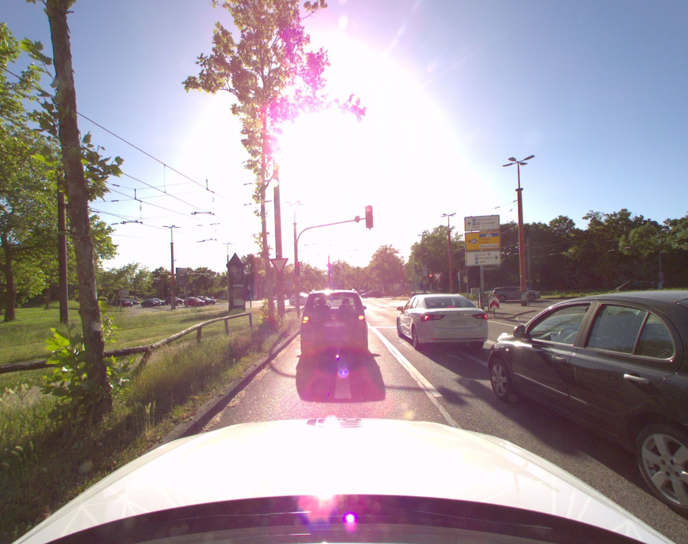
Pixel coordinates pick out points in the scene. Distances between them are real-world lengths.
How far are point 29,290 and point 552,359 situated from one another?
161 feet

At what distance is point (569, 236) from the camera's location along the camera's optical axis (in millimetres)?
65417

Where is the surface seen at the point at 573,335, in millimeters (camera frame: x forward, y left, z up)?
(3663, -2434, -671)

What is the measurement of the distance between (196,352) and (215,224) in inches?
686

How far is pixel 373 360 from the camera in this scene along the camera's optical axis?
24.8 feet

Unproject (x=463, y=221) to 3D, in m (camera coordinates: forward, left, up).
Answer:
(22.78, -7.81, 3.26)

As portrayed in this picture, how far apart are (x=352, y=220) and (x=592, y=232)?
6614cm

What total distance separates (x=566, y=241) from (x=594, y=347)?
68708 mm

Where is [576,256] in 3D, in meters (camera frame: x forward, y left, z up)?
(67.24, -44.57, 2.71)

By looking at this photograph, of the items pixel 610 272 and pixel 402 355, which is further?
pixel 610 272

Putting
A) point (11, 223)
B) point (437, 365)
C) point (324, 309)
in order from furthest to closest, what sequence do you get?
point (11, 223)
point (324, 309)
point (437, 365)

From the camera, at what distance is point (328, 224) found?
58.7 ft

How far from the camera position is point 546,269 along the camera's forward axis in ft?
219

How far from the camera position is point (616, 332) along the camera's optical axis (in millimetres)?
3320

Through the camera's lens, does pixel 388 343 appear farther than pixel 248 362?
Yes

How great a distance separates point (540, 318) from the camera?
4.26m

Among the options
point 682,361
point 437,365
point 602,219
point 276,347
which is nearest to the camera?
point 682,361

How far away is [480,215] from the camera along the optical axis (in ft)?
75.5

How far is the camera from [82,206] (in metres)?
3.53

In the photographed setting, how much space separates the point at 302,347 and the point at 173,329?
8515 mm

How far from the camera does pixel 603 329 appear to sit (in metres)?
3.41

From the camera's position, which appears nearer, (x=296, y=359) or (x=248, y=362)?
(x=248, y=362)

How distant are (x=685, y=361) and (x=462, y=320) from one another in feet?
19.6
